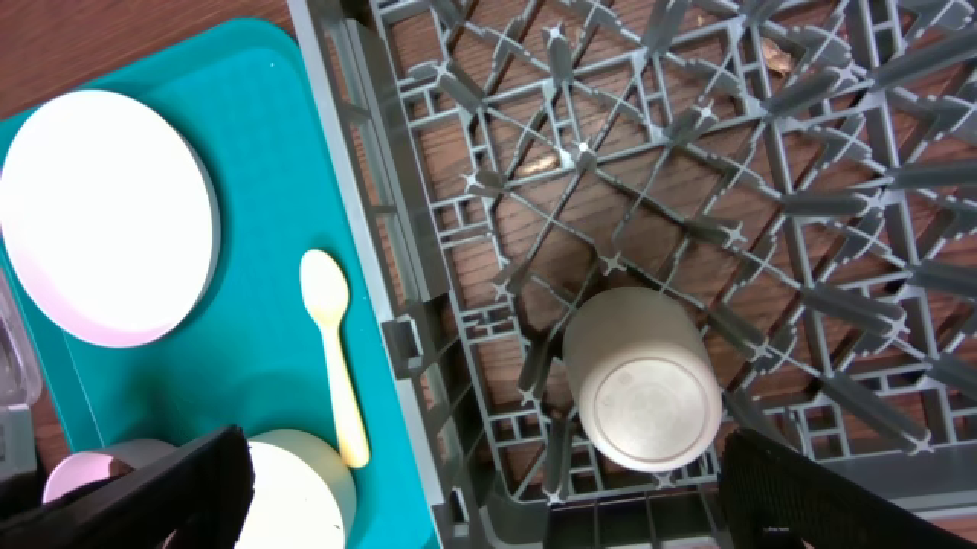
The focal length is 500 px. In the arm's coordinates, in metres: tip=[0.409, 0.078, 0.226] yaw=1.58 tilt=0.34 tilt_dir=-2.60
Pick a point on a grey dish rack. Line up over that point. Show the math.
Grey dish rack: at (877, 44)
Going straight down, the gripper lands at: (547, 280)
Offset right in the picture: about 0.169 m
Offset up in the picture: about 0.131 m
Picture right, in the arm's axes = (cos(yaw), sin(yaw)) = (cos(1.58), sin(1.58)) = (-0.009, 1.000)
Picture up, in the arm's axes = (-sin(yaw), cos(yaw)) = (-1.000, -0.009)
Move = offset right * picture right + offset up * picture up = 0.169 * (-0.009, 1.000) + 0.131 * (-1.000, -0.009) = (-0.133, 0.168) m
New position = tip + move = (0.409, 0.078) + (-0.133, 0.168) = (0.276, 0.246) m
Distance to move = sqrt((-0.133)^2 + 0.168^2) = 0.214 m
Lined up before the move (within 0.02 m)? 0.214 >= 0.02, so no
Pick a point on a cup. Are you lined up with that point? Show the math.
Cup: at (635, 359)
Going straight down, the gripper lands at: (547, 280)
Offset right in the picture: about 0.042 m
Offset up in the picture: about -0.013 m
Picture right, in the arm's axes = (cos(yaw), sin(yaw)) = (cos(1.58), sin(1.58)) = (-0.009, 1.000)
Picture up, in the arm's axes = (-sin(yaw), cos(yaw)) = (-1.000, -0.009)
Move = offset right * picture right + offset up * picture up = 0.042 * (-0.009, 1.000) + (-0.013) * (-1.000, -0.009) = (0.013, 0.042) m
New position = tip + move = (0.409, 0.078) + (0.013, 0.042) = (0.422, 0.120) m
Distance to move = sqrt(0.013^2 + 0.042^2) = 0.044 m
Lined up (within 0.02 m)? 0.044 >= 0.02, so no
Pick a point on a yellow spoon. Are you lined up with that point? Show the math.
Yellow spoon: at (321, 275)
Going straight down, the gripper lands at: (547, 280)
Offset right in the picture: about -0.153 m
Offset up in the picture: about -0.002 m
Picture right, in the arm's axes = (cos(yaw), sin(yaw)) = (cos(1.58), sin(1.58)) = (-0.009, 1.000)
Picture up, in the arm's axes = (-sin(yaw), cos(yaw)) = (-1.000, -0.009)
Move = offset right * picture right + offset up * picture up = -0.153 * (-0.009, 1.000) + (-0.002) * (-1.000, -0.009) = (0.003, -0.153) m
New position = tip + move = (0.409, 0.078) + (0.003, -0.153) = (0.412, -0.075) m
Distance to move = sqrt(0.003^2 + (-0.153)^2) = 0.153 m
Lined up (within 0.02 m)? 0.153 >= 0.02, so no
